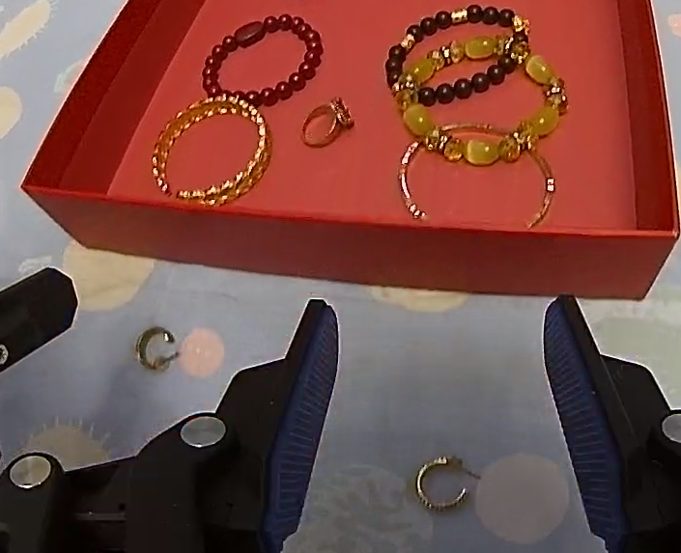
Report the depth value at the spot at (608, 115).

About 0.225 meters.

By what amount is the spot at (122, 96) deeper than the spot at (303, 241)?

About 0.078 meters.

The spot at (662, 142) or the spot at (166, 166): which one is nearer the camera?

The spot at (662, 142).

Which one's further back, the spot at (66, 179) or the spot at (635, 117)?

The spot at (66, 179).

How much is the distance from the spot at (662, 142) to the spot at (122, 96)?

About 0.242 meters.

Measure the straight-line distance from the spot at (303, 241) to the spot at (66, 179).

About 0.126 meters.

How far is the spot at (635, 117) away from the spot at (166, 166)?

About 0.209 meters.

